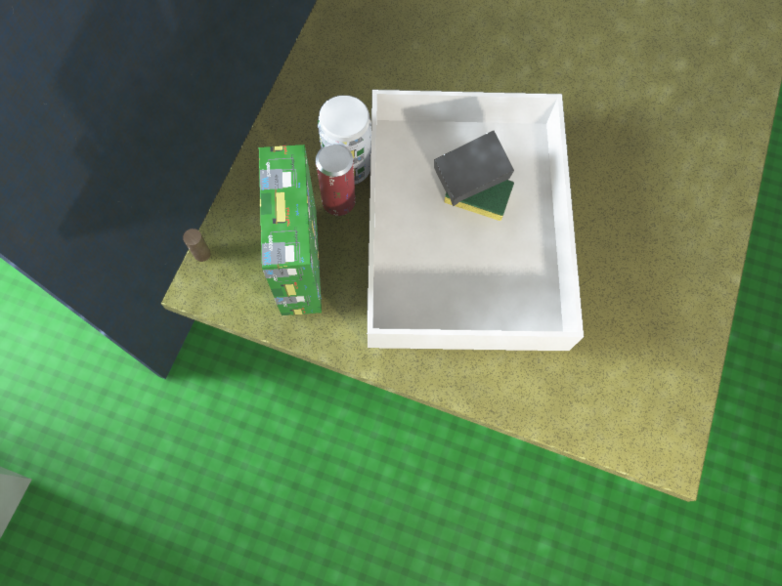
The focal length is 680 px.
Of the two, the cylinder at (196, 244) and the box at (289, 230), which is closest to the camera? Reply in plain English.
Answer: The box is closer to the camera.
Please tell me whether the can at (336, 179) or the surface at (739, 116) is farther from the camera. Reply in plain English.
Answer: The surface at (739, 116) is the farther one.
From this vantage point, how far off is the jar at (348, 131)? Roughly is fine. Reply in plain English.
Answer: That's 38 in.
depth from camera for the surface at (657, 471)
Roughly is fine. Reply in plain English.
Answer: Somewhere near 38 in.
What's the range from the camera to the surface at (419, 142)? Roughly is fine. Reply in plain English.
Answer: That's 44 in.
Less than 30 in from the camera: is that where the surface at (412, 131) is? True or false?
Answer: False
Given the surface at (526, 91) and the surface at (171, 232), return the one farther from the camera. Reply in plain English.
Answer: The surface at (171, 232), by depth.
